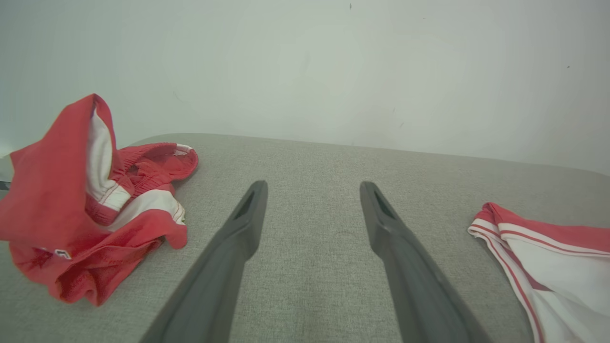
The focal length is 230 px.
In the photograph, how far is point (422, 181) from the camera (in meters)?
0.34

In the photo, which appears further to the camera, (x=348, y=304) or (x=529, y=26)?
(x=529, y=26)

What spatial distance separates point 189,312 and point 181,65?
0.63m

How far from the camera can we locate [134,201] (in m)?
0.21

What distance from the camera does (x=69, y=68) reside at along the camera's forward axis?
1.751 ft

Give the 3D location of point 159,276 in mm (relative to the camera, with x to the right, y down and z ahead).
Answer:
(-123, 80, 191)

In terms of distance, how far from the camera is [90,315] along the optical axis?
0.532ft

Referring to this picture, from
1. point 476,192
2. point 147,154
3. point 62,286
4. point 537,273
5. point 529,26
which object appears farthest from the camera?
point 529,26

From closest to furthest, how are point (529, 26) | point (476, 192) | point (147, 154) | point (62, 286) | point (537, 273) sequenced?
point (62, 286) < point (537, 273) < point (147, 154) < point (476, 192) < point (529, 26)

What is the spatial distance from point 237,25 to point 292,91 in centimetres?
18.4

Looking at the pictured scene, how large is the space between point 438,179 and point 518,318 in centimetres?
20.7

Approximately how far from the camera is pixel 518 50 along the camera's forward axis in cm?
50.9

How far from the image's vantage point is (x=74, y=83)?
55.1cm

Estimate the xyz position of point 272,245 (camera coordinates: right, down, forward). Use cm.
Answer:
(-3.1, 6.1, 22.1)

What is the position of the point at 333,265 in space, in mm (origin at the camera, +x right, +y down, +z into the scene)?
(26, 76, 208)

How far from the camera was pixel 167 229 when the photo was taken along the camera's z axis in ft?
0.66

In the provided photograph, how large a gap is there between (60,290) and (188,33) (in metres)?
0.55

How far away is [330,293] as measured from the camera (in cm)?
18.9

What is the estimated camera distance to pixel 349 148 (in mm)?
424

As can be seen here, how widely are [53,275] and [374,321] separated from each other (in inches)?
9.13

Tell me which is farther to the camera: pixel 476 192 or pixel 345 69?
pixel 345 69

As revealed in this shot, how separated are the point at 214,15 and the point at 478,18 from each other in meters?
0.58
